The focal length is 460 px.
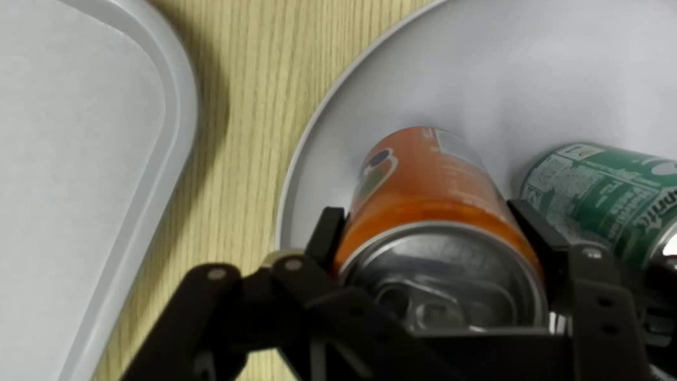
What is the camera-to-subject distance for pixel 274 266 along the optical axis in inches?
4.77

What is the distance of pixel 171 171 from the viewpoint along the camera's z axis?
0.22 meters

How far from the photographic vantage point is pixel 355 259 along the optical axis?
0.13m

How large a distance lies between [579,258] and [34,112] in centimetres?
24.1

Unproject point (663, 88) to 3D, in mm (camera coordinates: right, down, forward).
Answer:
(153, -48, 217)

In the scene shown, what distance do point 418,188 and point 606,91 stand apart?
139mm

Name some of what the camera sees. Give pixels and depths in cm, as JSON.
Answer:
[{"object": "cylindrical orange metal can", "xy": [432, 200], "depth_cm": 12.8}]

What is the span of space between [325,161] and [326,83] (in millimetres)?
38

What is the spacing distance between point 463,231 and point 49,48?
0.688 ft

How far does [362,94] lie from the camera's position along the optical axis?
0.703ft

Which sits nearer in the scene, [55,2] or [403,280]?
[403,280]

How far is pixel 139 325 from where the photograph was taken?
0.834 feet

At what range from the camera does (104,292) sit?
235mm

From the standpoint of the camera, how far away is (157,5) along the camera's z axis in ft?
0.71

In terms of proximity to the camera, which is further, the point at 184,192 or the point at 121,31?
the point at 184,192

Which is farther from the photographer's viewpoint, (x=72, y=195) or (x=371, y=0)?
(x=72, y=195)

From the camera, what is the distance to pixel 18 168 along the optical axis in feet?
0.76

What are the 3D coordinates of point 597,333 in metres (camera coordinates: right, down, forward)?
(0.047, 0.026, 0.084)
